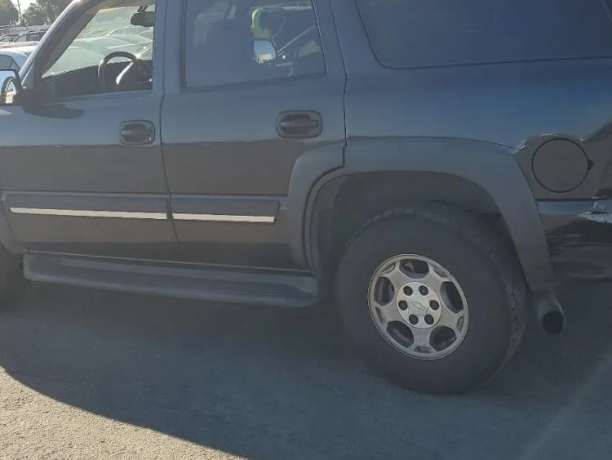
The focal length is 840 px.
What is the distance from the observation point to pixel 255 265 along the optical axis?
14.0 feet

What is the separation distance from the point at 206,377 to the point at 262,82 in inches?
59.5

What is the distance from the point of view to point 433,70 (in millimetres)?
3535

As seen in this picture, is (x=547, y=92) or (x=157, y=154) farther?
(x=157, y=154)

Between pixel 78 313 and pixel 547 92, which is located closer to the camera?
pixel 547 92

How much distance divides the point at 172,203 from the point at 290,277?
0.74 metres

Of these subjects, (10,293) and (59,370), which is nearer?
(59,370)

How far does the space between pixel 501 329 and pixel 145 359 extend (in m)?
2.03

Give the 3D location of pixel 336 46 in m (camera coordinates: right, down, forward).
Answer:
(0.14, -0.83, 3.80)

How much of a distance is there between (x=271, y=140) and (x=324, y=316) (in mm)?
1453

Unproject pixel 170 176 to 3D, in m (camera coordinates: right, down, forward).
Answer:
(-0.69, -0.28, 4.32)

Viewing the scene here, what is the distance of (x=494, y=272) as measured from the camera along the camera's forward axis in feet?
11.5

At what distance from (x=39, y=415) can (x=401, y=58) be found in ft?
7.86

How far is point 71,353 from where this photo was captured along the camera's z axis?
4.86m

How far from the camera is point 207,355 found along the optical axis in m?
4.61

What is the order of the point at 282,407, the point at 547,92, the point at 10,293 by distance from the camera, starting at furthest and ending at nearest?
1. the point at 10,293
2. the point at 282,407
3. the point at 547,92

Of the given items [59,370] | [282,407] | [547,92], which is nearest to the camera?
[547,92]

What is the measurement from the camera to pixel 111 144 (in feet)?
14.7

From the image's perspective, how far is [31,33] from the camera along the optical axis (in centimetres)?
2982

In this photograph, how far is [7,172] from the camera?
500 centimetres

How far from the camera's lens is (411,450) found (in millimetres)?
3442

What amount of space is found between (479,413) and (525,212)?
3.03ft

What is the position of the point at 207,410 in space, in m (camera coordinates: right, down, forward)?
(-0.45, 0.84, 3.98)
